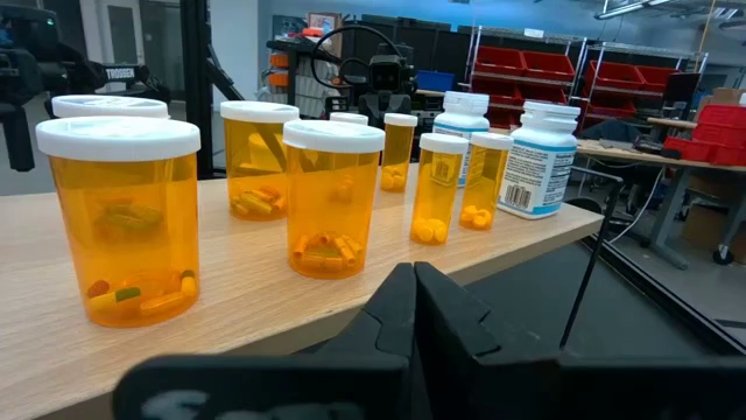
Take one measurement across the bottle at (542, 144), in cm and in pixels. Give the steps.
Physical span ≈ 8.3 cm
Edge pixels: (528, 218), (551, 104)
Span in pixels = √((551 − 528)² + (218 − 104)²) = 116 px
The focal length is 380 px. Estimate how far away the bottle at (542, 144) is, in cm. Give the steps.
Depth = focal length × physical span ÷ span in pixels = 380 × 8.3 ÷ 116 = 27.2 cm
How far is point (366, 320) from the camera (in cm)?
6.9
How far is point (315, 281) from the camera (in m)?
0.169
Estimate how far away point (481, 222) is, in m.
0.250
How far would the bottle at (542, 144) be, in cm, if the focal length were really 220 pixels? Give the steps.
Depth = focal length × physical span ÷ span in pixels = 220 × 8.3 ÷ 116 = 15.7 cm
